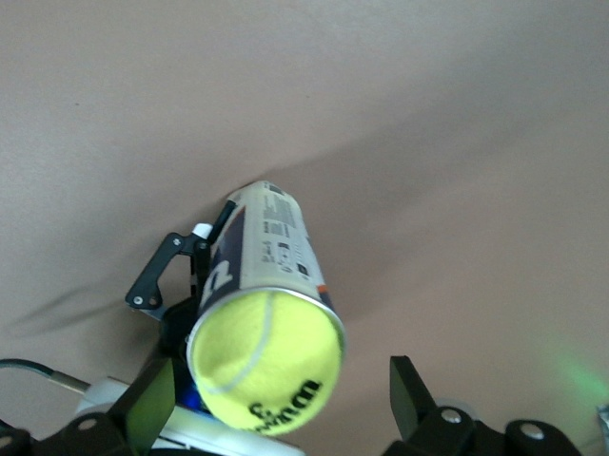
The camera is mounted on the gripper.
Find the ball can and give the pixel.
column 270, row 251
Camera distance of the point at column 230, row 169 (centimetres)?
About 35 centimeters.
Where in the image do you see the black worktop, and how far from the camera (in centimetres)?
Not found.
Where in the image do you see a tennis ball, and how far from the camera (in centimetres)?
column 266, row 359, 15 centimeters
